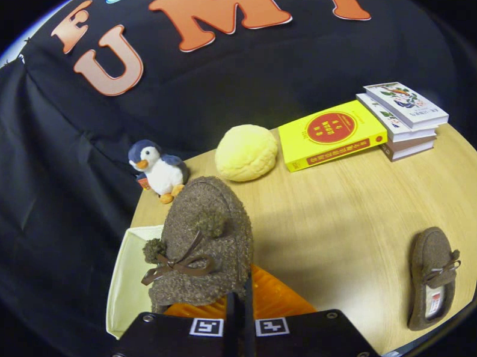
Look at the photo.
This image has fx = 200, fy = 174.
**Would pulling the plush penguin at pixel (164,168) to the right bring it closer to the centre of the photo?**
yes

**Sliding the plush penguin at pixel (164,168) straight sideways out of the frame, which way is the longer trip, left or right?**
right

